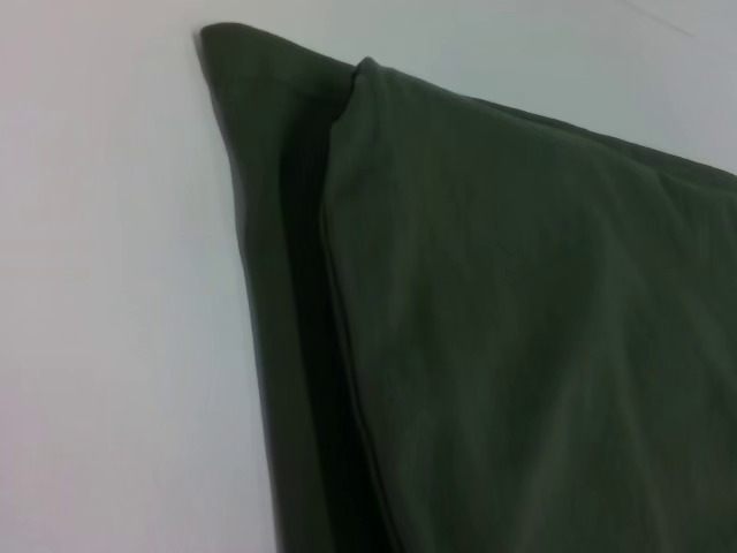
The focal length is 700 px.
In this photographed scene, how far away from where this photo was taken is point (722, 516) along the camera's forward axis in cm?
30.2

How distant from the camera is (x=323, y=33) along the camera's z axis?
27.2 cm

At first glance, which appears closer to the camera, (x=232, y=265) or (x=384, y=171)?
(x=232, y=265)

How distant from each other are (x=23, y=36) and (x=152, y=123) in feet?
0.135

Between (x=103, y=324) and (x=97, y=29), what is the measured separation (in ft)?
0.314

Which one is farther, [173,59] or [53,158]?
[173,59]

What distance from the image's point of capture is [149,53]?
0.222 metres

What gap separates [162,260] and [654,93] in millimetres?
347

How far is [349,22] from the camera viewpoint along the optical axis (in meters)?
0.284

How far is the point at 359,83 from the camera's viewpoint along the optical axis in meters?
0.260

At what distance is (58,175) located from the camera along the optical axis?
189mm

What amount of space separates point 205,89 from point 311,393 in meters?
0.104

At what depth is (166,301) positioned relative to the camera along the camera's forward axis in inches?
7.58

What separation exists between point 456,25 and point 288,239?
16.6cm

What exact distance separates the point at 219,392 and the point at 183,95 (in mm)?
96

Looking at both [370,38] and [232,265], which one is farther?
[370,38]

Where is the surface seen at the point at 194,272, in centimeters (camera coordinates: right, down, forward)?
(-4.8, -0.3, 20.1)

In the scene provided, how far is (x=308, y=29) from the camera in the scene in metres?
0.267

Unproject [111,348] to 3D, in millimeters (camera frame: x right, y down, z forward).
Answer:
(-63, 17, 179)

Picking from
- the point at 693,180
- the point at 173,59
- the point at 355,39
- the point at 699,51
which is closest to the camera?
the point at 173,59

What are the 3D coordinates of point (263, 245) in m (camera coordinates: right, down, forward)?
(-0.030, -0.011, 0.216)

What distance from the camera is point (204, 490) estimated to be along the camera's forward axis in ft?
0.587

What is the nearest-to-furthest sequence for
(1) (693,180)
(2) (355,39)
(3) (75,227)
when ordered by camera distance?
1. (3) (75,227)
2. (2) (355,39)
3. (1) (693,180)
